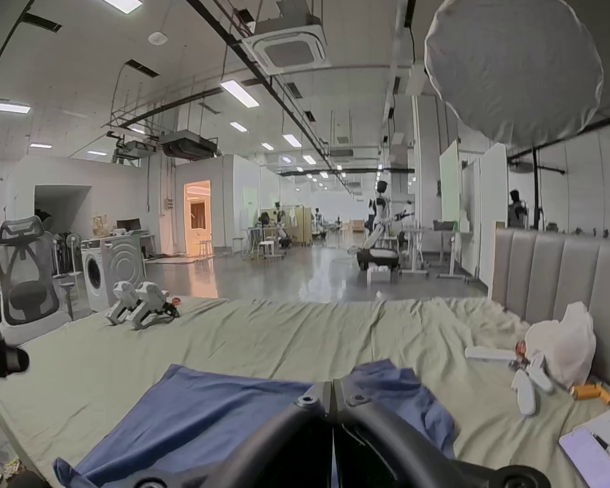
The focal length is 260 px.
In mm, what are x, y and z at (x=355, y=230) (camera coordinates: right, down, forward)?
(1404, -388, 7177)

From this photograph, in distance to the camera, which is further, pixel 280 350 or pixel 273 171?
pixel 273 171

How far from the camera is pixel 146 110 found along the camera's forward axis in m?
6.65

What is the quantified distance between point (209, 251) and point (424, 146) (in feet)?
21.16

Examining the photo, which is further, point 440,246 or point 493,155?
point 440,246

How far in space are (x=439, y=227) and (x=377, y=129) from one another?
502.9 centimetres

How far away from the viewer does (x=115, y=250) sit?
7.750 feet

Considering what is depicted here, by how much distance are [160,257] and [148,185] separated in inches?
89.96

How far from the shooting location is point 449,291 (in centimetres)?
281.8

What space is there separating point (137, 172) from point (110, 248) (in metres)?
6.11

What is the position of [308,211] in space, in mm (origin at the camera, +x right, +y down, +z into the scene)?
(102, -922, 7407)

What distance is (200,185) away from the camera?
7.58 m

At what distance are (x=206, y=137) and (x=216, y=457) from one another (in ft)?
27.09

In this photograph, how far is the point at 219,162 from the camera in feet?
24.20

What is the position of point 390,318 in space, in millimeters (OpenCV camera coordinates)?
(323, 280, 914)

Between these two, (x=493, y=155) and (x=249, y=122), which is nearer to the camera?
(x=493, y=155)

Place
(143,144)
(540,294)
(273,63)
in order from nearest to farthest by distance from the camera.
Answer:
1. (540,294)
2. (273,63)
3. (143,144)

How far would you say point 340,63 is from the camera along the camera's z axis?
5.64m

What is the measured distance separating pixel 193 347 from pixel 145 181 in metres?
8.27

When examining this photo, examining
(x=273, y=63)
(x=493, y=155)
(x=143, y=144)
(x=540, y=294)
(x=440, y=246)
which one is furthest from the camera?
(x=143, y=144)

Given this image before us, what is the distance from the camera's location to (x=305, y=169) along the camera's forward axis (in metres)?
7.90

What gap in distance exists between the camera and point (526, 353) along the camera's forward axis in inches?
19.10

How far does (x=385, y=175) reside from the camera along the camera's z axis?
717.5 centimetres
